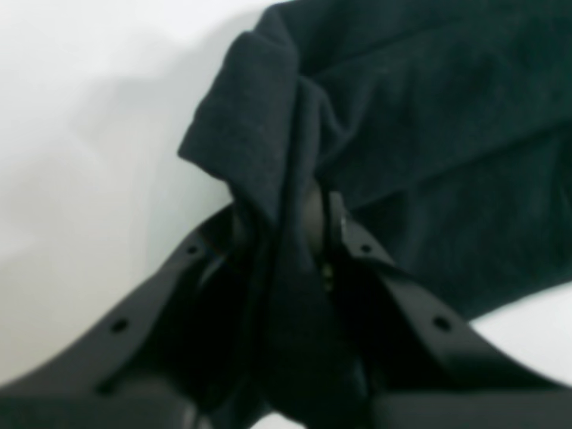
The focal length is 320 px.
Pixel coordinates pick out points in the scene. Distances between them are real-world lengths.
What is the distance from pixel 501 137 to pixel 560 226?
5.6 cm

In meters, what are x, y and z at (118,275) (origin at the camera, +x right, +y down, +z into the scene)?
(-0.063, 0.023, 0.121)

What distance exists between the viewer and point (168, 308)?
0.067 m

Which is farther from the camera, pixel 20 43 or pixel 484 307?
pixel 484 307

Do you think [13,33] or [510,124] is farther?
[510,124]

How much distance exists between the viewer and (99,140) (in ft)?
0.378

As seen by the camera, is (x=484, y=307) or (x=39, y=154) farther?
(x=484, y=307)

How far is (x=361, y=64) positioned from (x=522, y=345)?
0.178m

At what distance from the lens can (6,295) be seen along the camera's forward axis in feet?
0.370

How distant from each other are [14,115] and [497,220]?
0.652 feet

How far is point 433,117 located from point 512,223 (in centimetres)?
6.6

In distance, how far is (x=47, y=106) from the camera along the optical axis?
110 millimetres

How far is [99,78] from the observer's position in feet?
0.370

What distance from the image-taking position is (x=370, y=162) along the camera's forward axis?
0.433 ft

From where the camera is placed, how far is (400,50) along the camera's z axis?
0.131 meters

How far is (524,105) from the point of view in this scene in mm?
147

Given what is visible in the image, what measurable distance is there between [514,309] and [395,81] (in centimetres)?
13.9

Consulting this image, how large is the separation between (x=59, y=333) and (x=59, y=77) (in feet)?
0.300

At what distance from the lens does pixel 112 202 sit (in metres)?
0.118

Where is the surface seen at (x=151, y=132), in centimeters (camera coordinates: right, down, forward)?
(-5.0, -3.0, 11.9)

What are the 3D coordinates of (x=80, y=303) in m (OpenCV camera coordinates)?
(-0.076, 0.033, 0.119)
